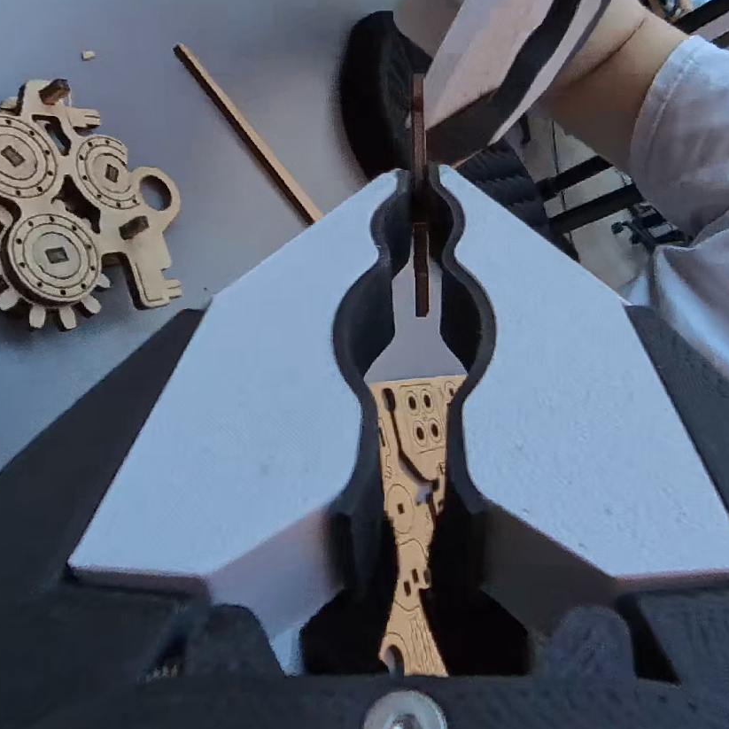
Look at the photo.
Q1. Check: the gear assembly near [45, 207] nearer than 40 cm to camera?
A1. Yes

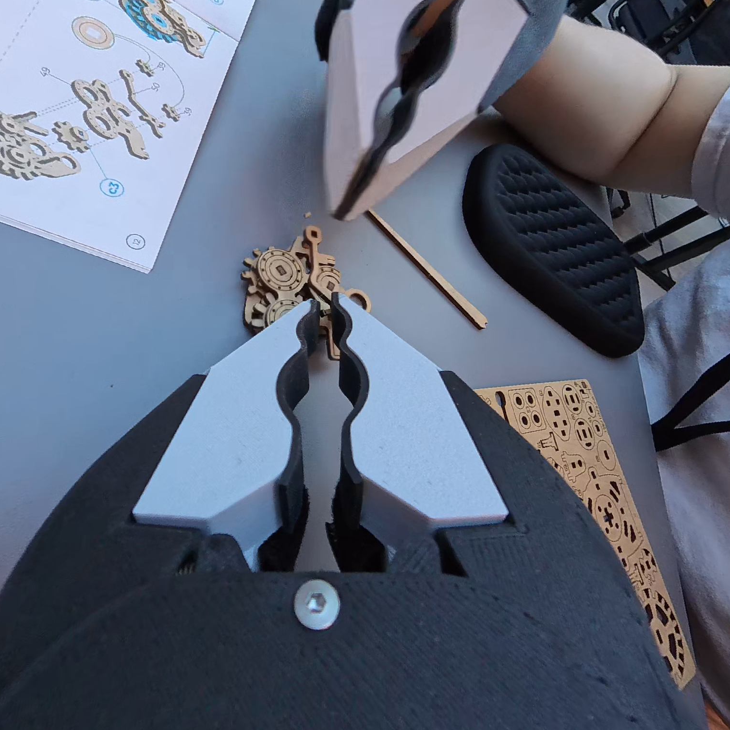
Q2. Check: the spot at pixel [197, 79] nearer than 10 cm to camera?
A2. No

